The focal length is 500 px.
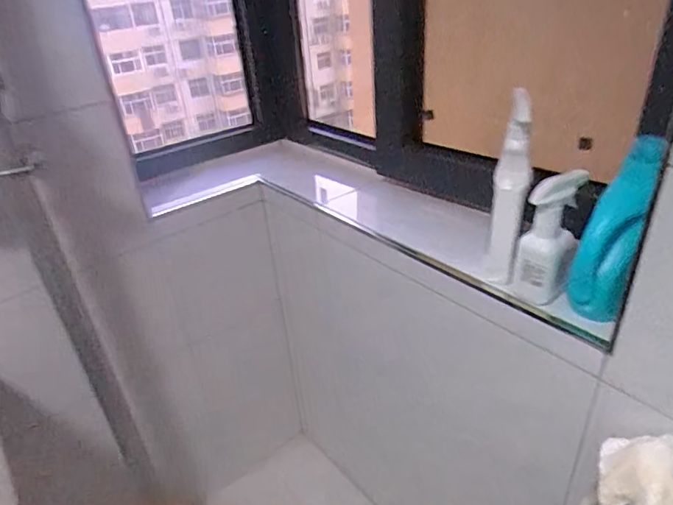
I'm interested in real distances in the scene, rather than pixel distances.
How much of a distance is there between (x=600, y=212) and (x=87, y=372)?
3.414ft

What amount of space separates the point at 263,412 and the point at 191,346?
29.9 cm

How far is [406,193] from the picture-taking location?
1098 millimetres

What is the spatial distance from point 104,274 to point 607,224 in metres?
0.929

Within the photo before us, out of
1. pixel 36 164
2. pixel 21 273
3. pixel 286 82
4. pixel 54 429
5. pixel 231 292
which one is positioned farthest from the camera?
pixel 286 82

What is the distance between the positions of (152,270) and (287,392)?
0.538 metres

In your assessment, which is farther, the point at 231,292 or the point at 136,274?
the point at 231,292

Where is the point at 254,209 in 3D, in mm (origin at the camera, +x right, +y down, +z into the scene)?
(-199, -104, 1204)

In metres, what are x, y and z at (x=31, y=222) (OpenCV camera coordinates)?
(-0.535, -0.052, 0.873)

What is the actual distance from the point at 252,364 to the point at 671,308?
1053 millimetres

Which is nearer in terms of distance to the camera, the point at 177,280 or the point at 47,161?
the point at 47,161

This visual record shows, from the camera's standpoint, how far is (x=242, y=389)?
139.4cm

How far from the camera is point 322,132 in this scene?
1.261 meters

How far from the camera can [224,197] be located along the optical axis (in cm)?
115.5

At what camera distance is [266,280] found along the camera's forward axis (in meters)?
1.301

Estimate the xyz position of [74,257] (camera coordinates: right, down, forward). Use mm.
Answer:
(-510, 9, 967)

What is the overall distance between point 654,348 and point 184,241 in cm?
92.2

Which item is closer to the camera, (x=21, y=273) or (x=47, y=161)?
(x=47, y=161)

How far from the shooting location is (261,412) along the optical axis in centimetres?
141.5

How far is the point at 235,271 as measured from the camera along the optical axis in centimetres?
126.5

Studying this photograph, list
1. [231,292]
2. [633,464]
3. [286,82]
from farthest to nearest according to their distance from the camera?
[286,82] > [231,292] > [633,464]

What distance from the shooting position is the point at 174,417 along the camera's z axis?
1307 millimetres

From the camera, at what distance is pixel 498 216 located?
715 millimetres
